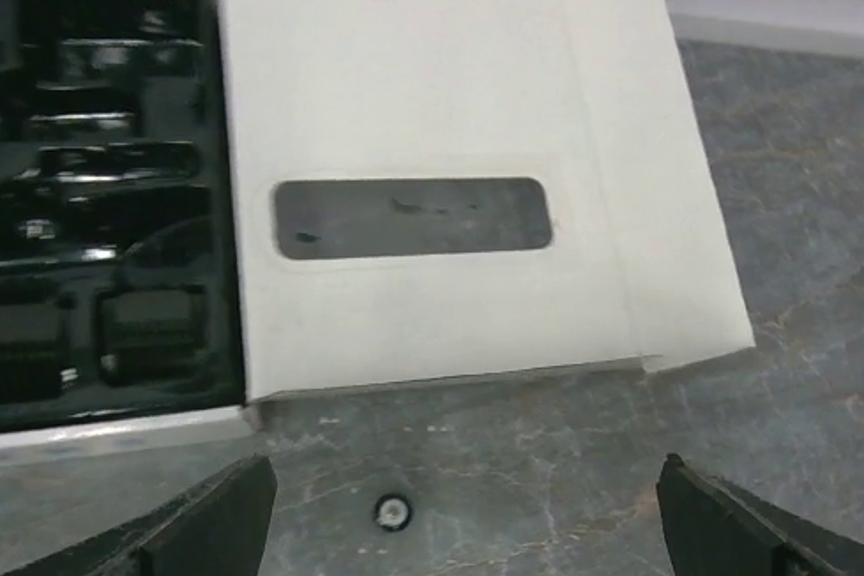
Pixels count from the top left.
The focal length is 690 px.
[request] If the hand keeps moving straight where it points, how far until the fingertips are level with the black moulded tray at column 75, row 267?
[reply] About 18.2 centimetres.
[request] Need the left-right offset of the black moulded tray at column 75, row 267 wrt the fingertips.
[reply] Left: 19.5 centimetres.
